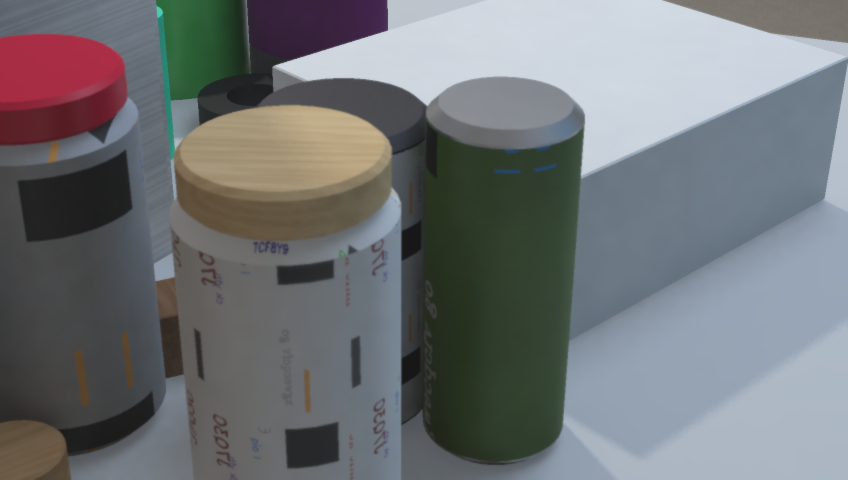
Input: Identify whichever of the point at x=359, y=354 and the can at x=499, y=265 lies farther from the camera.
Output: the can at x=499, y=265
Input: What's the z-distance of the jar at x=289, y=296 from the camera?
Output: approximately 36.4 cm
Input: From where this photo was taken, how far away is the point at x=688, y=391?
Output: approximately 53.2 cm
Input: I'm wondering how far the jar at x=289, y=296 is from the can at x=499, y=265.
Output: approximately 10.1 cm
